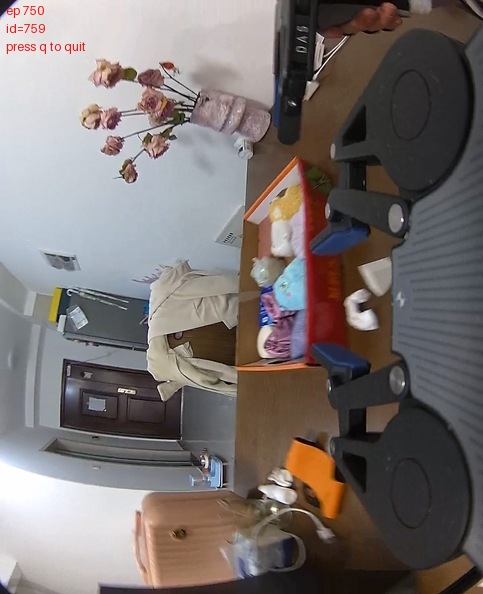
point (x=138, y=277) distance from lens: 233.1 centimetres.
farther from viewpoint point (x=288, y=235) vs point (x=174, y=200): Point (x=174, y=200).
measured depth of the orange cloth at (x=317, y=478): 32.9 centimetres.
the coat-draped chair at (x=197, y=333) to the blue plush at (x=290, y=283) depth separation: 76.0 centimetres.
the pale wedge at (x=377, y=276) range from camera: 28.8 centimetres.
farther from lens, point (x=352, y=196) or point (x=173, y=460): Point (x=173, y=460).
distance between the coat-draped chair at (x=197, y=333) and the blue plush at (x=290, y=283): 82.9 centimetres.
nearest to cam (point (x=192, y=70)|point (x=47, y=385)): Point (x=192, y=70).
